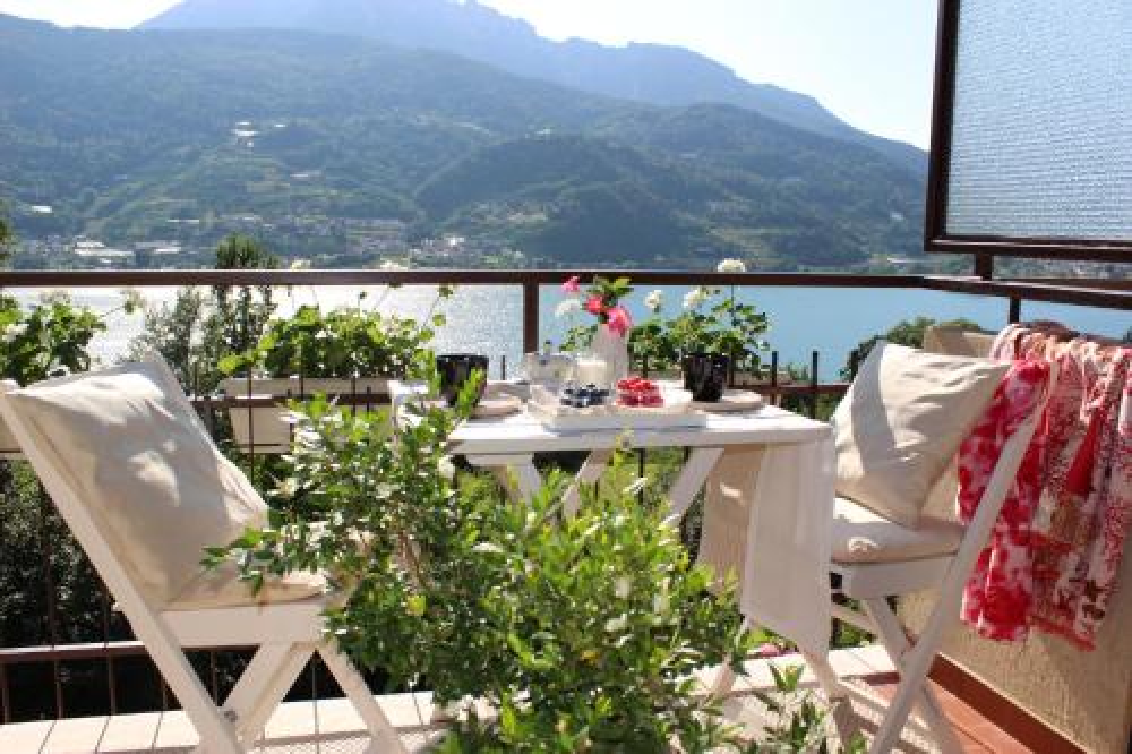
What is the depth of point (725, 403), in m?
2.592
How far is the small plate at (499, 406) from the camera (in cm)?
245.1
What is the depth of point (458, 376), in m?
2.414
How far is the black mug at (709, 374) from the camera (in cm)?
260.0
